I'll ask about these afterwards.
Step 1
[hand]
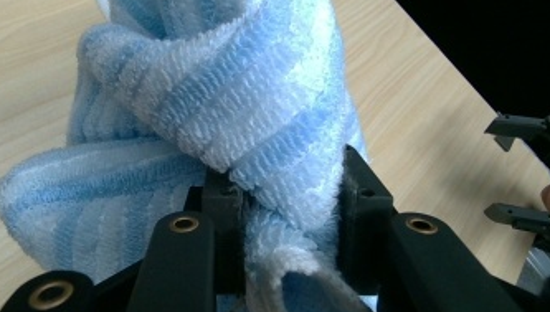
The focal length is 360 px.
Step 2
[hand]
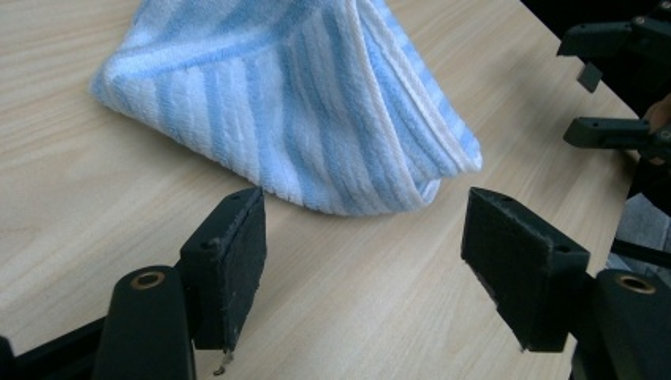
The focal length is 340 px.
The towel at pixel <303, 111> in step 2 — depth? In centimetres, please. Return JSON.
{"value_cm": 15.9}
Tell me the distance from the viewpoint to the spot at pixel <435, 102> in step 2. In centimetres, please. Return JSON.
{"value_cm": 15.4}
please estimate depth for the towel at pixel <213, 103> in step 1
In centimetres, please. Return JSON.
{"value_cm": 7.8}
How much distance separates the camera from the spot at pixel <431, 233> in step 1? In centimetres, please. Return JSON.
{"value_cm": 7.2}
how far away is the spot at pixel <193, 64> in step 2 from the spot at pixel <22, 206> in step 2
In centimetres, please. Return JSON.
{"value_cm": 8.9}
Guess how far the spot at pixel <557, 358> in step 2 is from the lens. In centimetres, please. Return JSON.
{"value_cm": 20.0}
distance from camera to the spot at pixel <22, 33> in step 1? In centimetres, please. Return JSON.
{"value_cm": 24.4}
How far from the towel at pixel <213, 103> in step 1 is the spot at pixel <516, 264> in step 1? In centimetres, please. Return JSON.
{"value_cm": 40.0}
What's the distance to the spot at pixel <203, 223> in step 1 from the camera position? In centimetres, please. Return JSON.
{"value_cm": 7.1}
